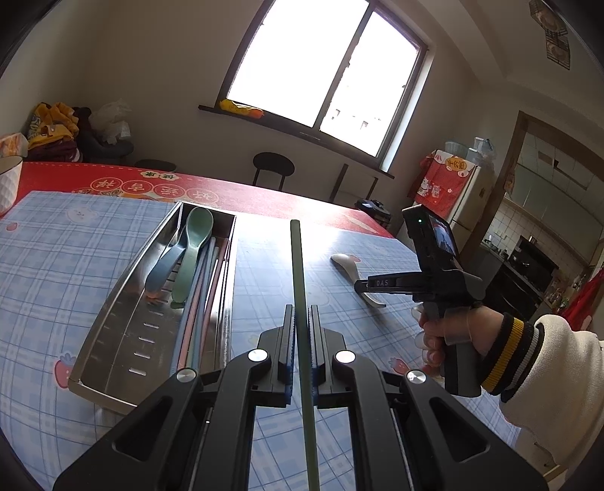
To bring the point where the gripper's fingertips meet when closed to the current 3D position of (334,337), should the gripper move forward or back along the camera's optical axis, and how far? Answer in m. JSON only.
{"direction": "back", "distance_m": 0.036}

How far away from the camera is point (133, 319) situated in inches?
6.20

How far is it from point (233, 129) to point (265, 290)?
3.821ft

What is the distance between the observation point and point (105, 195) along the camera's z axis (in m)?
0.299

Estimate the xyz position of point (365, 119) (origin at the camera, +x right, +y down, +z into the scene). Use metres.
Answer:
(0.518, -1.051, 1.593)

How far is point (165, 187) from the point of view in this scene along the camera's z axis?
41.9 cm

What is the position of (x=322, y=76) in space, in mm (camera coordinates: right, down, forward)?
(152, -1196, 1255)

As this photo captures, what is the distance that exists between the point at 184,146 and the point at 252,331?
1207 mm

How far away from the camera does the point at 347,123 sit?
1.552 meters

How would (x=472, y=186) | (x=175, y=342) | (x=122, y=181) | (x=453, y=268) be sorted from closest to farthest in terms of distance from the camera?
(x=175, y=342) < (x=453, y=268) < (x=122, y=181) < (x=472, y=186)

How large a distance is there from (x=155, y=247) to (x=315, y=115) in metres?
1.547

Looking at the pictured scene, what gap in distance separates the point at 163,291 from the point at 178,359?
0.082 meters

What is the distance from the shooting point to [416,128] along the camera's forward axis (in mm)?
1632

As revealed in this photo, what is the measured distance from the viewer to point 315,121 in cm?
143.4

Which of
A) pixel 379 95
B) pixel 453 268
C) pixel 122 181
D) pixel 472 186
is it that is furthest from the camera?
pixel 379 95

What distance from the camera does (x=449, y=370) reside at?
0.183 metres

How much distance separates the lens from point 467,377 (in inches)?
6.35

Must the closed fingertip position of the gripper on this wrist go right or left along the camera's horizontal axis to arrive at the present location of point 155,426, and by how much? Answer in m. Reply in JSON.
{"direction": "left", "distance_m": 0.042}

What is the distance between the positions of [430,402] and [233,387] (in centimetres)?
6.2

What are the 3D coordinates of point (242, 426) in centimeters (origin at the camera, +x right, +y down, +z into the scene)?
(-1.5, 4.5, 4.6)

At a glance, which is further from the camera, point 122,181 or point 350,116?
point 350,116

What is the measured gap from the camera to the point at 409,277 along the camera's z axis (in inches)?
8.55

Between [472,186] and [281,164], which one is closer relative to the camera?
[281,164]

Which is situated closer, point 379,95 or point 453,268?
point 453,268

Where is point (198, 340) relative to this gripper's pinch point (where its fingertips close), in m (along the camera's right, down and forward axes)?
(-0.085, 0.039, 0.041)

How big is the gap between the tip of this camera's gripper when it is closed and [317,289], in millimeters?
185

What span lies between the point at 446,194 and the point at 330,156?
1.012m
